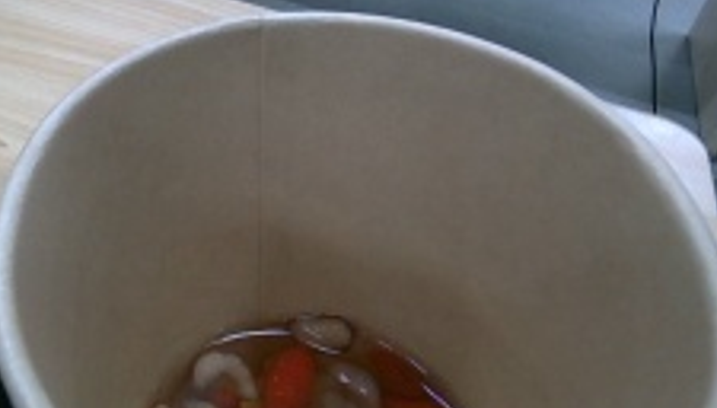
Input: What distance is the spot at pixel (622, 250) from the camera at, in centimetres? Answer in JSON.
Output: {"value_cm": 8.8}
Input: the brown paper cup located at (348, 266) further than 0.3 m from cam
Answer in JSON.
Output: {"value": false}
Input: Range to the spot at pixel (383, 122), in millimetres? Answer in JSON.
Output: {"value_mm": 110}
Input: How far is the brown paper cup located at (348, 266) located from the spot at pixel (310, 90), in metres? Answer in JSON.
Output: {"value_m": 0.039}
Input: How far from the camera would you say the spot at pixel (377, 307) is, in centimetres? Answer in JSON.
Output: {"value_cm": 13.6}
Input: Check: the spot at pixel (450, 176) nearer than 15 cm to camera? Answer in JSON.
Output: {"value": true}
